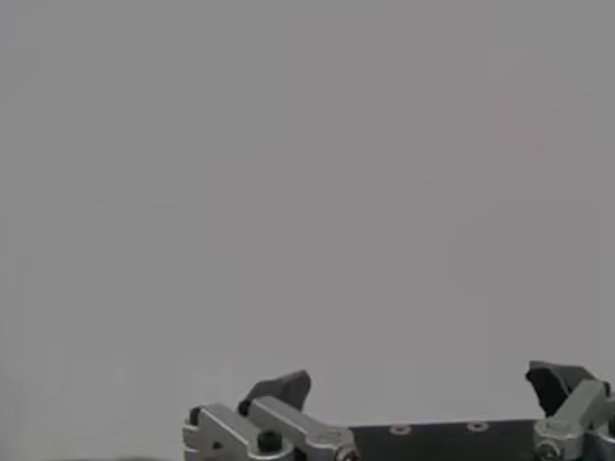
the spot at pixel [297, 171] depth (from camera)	53.8 centimetres
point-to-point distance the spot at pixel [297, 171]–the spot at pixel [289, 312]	14.5 centimetres
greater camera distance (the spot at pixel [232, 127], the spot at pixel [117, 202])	the spot at pixel [117, 202]
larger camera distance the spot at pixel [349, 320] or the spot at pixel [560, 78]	the spot at pixel [349, 320]
